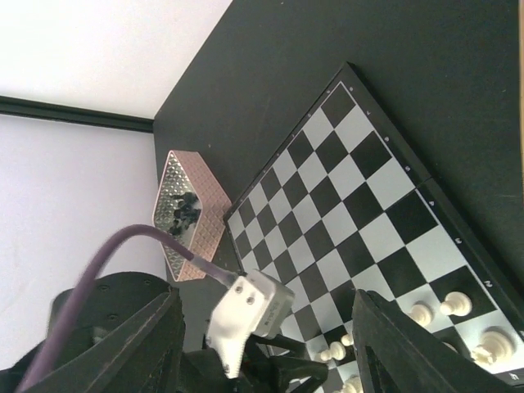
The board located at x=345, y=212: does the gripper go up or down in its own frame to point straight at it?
Down
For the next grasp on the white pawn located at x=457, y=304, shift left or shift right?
Right
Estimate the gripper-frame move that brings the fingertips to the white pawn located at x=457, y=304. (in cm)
Right: 12.8 cm, then down: 8.5 cm, then forward: 9.0 cm
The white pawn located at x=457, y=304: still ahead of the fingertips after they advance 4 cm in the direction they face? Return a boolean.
True
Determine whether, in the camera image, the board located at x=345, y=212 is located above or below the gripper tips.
Above
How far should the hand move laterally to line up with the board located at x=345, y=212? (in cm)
Right: 7.4 cm
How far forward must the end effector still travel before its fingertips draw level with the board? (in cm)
19.3 cm
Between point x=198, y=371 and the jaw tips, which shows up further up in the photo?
The jaw tips
